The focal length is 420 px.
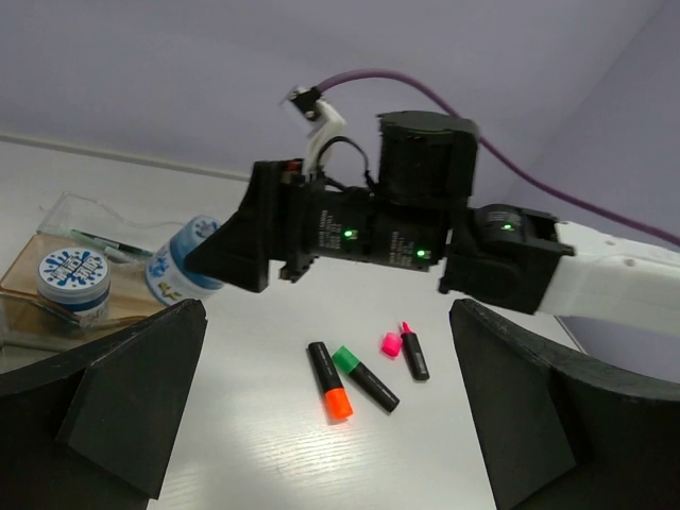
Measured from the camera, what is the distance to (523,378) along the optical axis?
0.092 m

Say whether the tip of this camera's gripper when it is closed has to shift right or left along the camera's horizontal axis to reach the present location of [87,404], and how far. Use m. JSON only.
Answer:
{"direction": "left", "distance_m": 0.046}

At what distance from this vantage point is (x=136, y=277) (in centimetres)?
51.3

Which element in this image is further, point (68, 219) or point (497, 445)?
point (68, 219)

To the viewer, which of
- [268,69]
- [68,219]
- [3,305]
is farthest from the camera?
[268,69]

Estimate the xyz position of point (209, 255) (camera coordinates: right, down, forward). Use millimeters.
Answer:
(-107, -5, 335)

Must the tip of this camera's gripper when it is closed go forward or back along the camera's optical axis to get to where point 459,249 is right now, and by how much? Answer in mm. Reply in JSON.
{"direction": "forward", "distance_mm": 144}

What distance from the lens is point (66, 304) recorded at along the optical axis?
1.297 ft

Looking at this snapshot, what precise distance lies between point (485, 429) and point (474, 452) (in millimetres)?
492

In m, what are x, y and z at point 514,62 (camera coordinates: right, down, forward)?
(0.329, -0.381, 0.788)

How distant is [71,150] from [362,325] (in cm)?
52.1

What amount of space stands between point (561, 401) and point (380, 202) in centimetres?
24.3

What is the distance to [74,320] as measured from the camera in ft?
1.328

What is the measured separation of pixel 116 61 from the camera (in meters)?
0.582

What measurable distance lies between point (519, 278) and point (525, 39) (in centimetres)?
67.3

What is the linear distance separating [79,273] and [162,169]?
12.80 inches

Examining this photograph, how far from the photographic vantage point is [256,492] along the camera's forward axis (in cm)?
40.4

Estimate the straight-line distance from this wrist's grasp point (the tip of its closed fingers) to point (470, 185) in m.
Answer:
0.175

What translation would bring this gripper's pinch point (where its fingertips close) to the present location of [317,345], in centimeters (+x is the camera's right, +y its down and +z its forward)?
(-2.8, 9.5, 39.6)

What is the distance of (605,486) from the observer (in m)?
0.067

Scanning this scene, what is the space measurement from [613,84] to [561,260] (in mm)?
811

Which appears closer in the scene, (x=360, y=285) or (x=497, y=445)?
(x=497, y=445)

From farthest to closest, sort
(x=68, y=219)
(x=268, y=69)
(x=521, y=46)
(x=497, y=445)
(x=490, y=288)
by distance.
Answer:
(x=521, y=46), (x=268, y=69), (x=68, y=219), (x=490, y=288), (x=497, y=445)

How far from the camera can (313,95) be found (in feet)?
1.020

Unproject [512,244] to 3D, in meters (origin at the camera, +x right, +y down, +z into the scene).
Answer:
(0.115, -0.011, 0.280)

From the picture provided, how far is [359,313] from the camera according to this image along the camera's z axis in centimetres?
63.9

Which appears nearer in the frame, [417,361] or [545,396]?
[545,396]
